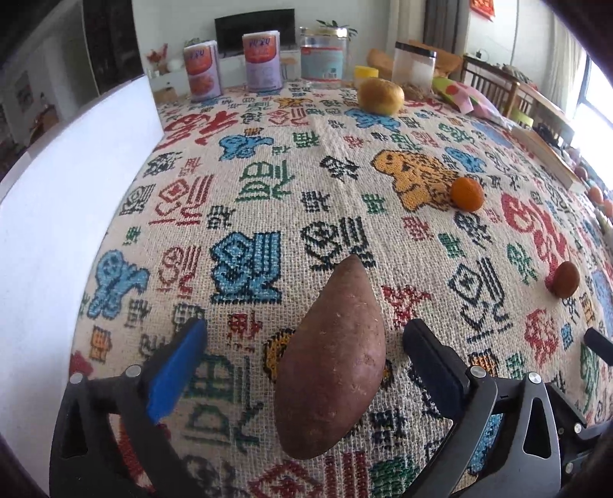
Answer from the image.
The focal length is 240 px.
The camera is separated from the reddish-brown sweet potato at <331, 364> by 6.9 cm.
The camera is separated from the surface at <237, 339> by 10.7 cm.
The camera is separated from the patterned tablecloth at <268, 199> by 16.6 cm.
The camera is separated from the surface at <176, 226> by 15.2 cm.
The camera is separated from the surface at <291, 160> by 19.7 cm.
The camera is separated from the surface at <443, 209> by 16.1 cm.
